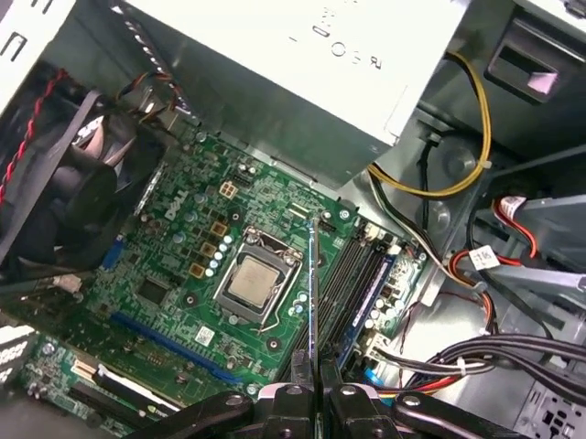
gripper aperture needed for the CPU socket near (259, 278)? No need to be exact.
Roughly 2 inches.
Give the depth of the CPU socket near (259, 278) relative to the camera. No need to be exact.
Roughly 11 inches.
